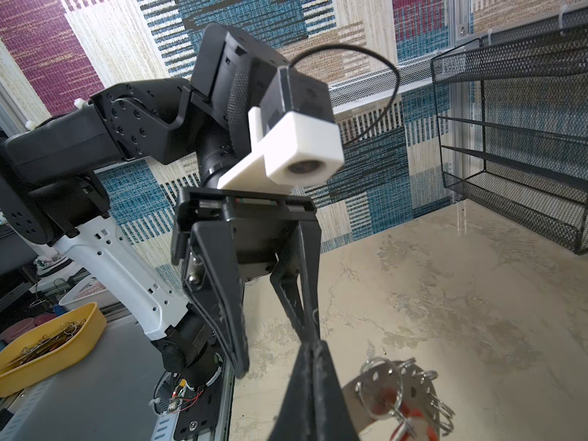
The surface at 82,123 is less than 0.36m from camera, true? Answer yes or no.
yes

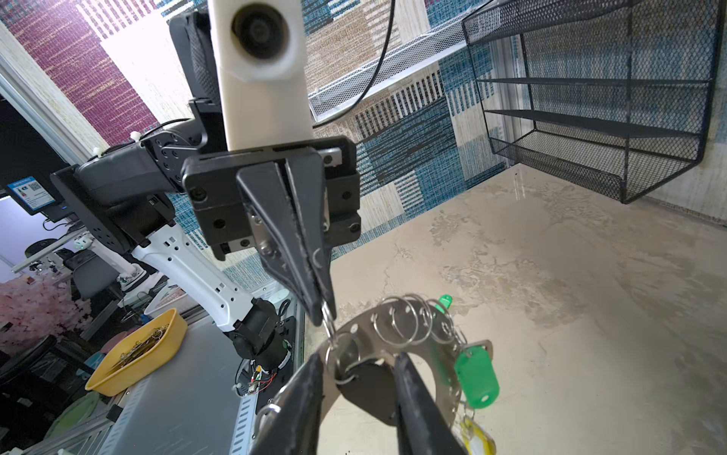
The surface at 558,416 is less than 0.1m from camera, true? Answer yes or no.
no

